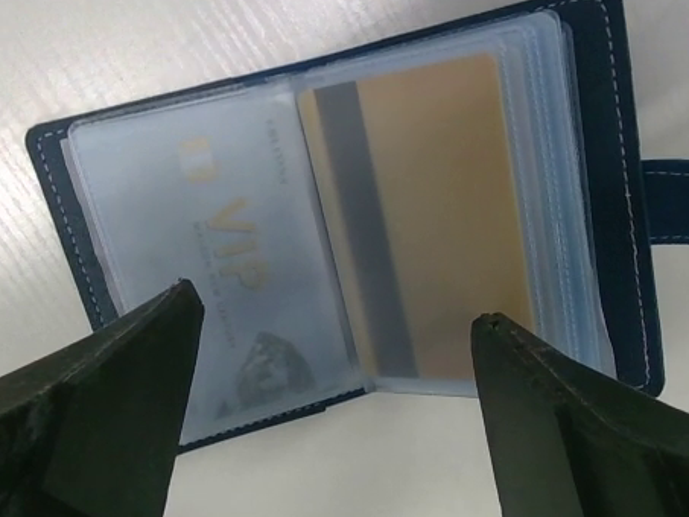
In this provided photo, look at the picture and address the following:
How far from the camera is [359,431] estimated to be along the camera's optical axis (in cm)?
19.5

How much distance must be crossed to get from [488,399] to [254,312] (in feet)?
0.238

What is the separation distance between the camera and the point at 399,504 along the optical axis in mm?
204

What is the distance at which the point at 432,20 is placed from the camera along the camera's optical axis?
16.8 centimetres

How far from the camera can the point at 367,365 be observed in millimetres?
179

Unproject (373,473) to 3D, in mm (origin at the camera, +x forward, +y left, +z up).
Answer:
(200, -10, -72)

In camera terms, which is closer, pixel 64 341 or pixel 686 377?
pixel 64 341

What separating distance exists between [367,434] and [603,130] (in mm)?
119

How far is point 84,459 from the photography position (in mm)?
98

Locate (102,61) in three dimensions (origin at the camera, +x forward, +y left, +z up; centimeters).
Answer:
(16.0, 6.5, 5.3)

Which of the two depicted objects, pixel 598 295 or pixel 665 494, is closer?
pixel 665 494

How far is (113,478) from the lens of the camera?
110 millimetres

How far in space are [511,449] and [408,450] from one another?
0.089m

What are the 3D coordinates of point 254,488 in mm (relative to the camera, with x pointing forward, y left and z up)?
(196, 29, -75)

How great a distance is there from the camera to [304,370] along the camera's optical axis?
7.10 inches

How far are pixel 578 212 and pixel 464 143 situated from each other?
31 millimetres

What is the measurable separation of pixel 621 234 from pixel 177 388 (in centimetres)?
11.5

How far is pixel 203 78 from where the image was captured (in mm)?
164

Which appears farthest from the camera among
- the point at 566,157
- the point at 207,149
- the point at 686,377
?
the point at 686,377

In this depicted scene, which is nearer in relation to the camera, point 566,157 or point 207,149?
point 566,157

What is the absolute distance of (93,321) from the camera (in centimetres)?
17.0

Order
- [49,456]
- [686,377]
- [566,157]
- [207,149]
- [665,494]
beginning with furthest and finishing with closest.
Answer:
[686,377] > [207,149] > [566,157] > [49,456] > [665,494]
